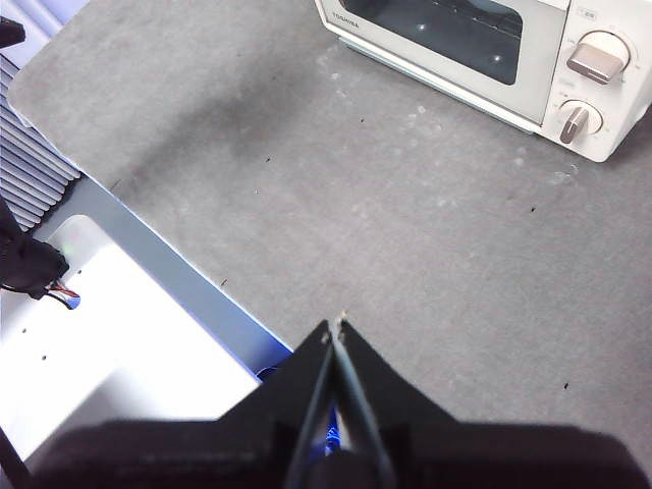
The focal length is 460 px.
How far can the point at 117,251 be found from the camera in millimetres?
557

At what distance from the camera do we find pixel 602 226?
429mm

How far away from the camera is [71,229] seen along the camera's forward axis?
58.7 cm

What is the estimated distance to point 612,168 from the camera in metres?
0.45

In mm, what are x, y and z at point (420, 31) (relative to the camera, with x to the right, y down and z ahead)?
(86, -212, 461)

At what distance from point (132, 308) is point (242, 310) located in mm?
133

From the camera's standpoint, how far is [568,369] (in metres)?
0.39

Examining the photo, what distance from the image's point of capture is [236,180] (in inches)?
21.91

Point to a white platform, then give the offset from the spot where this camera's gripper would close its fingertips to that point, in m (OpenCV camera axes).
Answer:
(113, 326), offset (-0.246, 0.068, 0.382)

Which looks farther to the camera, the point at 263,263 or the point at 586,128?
the point at 263,263

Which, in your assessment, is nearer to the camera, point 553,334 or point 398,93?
point 553,334

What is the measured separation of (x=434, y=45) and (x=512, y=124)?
11.3 centimetres

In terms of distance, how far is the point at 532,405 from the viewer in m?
0.39

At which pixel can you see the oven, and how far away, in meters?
(489, 52), 0.414 meters

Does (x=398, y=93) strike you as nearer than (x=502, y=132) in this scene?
No

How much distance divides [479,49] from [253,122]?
288mm

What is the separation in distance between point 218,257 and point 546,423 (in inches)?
14.28

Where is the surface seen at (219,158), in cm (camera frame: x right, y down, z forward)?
(-14.4, -10.6, 57.7)

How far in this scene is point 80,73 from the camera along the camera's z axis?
27.75 inches
